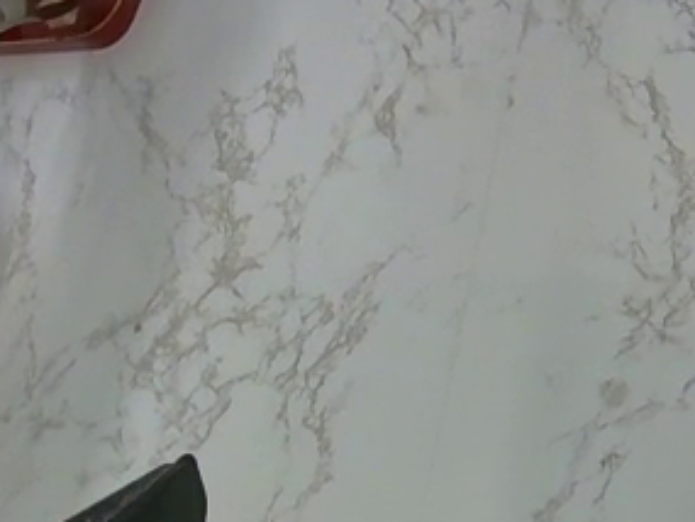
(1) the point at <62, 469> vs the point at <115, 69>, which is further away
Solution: the point at <115, 69>
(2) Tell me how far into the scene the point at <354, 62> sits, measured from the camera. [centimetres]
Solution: 56.9 centimeters
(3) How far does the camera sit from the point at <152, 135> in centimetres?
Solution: 62.4 centimeters
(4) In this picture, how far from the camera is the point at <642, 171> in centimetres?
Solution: 44.8 centimeters
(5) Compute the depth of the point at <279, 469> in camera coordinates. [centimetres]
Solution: 47.5 centimeters
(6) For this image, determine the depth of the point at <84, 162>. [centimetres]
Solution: 64.5 centimeters
